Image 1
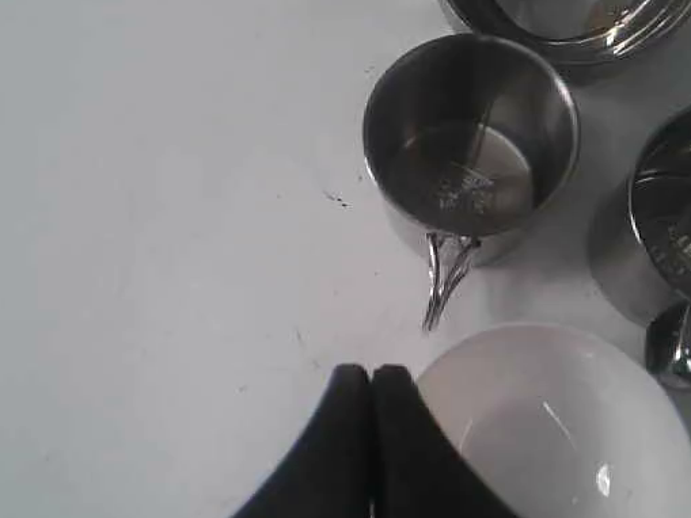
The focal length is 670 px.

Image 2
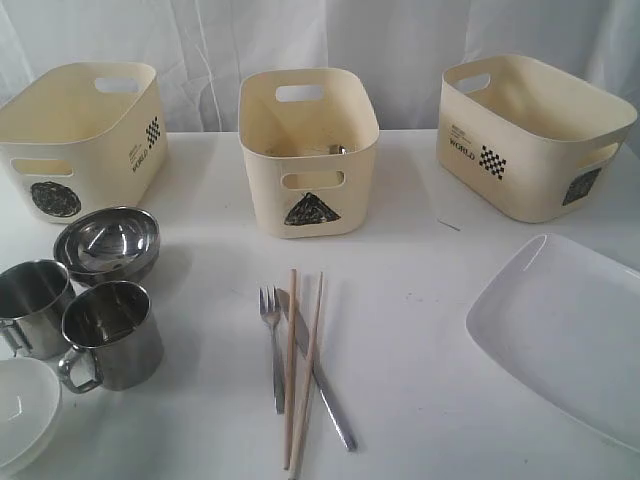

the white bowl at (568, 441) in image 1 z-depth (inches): 12
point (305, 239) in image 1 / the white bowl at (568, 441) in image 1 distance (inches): 6
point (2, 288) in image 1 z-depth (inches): 14
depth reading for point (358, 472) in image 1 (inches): 3
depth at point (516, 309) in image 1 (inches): 13
